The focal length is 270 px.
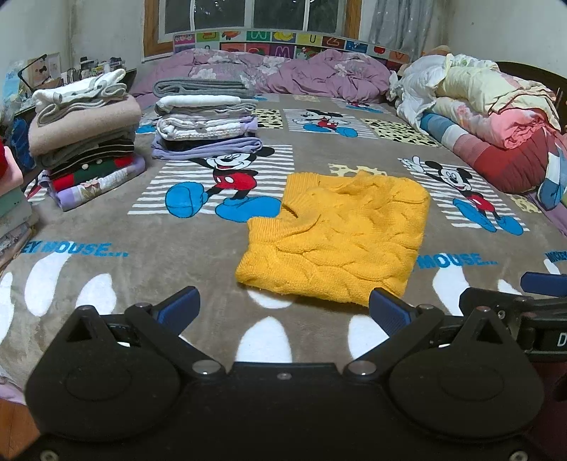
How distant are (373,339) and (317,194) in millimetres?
229

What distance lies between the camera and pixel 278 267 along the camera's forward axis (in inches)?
11.24

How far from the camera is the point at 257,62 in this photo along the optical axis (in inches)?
57.00

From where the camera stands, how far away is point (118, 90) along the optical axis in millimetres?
386

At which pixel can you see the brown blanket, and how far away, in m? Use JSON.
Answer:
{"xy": [142, 241], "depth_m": 0.349}

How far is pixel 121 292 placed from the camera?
10.80 inches

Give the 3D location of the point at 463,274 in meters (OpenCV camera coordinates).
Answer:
(0.280, 0.074, 0.340)

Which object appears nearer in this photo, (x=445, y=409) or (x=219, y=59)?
(x=445, y=409)

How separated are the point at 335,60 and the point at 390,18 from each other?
0.60 metres

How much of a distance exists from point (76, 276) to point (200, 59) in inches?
62.26

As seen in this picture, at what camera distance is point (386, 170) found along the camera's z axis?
0.61 meters

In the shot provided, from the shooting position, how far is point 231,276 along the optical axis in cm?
31.6

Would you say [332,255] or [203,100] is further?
[203,100]

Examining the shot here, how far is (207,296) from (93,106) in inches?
16.90

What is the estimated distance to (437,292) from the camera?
317 mm

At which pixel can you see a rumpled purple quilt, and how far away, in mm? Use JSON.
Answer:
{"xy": [284, 75], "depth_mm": 1365}

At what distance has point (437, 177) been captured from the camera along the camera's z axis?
619mm

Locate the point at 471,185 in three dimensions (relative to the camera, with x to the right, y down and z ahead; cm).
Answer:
(53.6, -12.0, 61.2)

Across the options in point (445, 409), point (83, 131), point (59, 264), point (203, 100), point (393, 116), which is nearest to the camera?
point (445, 409)
